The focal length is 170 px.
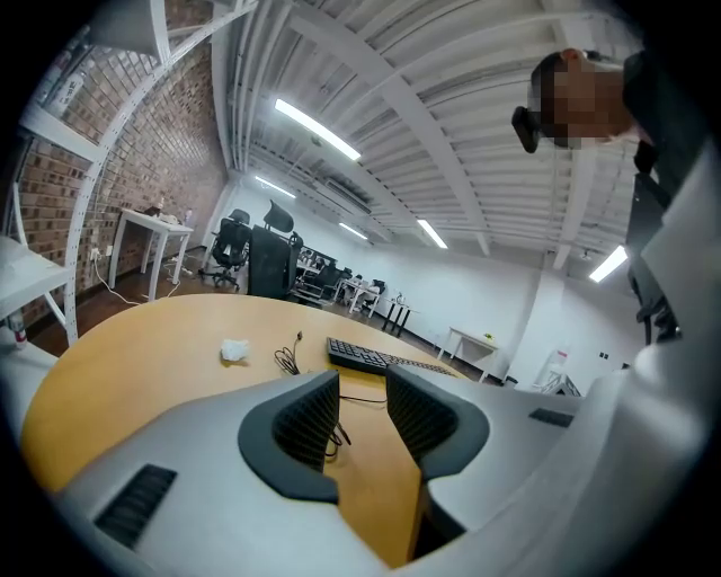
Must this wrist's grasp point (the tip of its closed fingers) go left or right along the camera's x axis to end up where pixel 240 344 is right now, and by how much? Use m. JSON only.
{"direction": "left", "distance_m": 0.214}

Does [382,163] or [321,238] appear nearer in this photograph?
[382,163]

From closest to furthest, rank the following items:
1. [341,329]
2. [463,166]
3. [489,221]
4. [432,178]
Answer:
[341,329] < [463,166] < [432,178] < [489,221]

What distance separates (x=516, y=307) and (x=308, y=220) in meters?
5.646

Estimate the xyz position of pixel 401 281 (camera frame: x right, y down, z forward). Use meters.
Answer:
(1.163, -0.162, 4.961)

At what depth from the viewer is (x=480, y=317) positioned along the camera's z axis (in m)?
3.289

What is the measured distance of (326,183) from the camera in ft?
10.505

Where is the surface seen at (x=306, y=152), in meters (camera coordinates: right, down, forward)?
(-1.070, -2.593, 2.703)

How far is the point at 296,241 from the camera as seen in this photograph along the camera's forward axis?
1667mm

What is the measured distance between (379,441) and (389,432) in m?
0.029

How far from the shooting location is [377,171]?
8.943ft

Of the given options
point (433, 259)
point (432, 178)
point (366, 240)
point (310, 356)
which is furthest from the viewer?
point (366, 240)

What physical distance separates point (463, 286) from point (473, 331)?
1073 millimetres

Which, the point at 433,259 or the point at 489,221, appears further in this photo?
the point at 433,259

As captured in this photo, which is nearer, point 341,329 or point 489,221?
point 341,329

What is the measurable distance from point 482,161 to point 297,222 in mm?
4482

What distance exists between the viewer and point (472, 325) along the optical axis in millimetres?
3372

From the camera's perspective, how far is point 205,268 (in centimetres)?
252.2

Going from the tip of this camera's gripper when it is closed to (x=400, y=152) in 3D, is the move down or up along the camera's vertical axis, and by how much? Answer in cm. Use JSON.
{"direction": "up", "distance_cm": 201.5}

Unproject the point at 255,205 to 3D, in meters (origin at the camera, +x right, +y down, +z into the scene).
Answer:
(-2.973, -2.251, 4.006)

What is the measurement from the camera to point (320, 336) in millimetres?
482

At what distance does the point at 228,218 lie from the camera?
2036 mm

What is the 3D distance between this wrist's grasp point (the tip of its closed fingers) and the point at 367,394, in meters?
0.244

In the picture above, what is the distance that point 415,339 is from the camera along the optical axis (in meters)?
4.017

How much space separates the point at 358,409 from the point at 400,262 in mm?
5127

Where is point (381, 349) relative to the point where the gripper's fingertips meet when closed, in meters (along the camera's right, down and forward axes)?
(0.058, 0.168, 0.461)

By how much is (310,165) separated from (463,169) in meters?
2.956
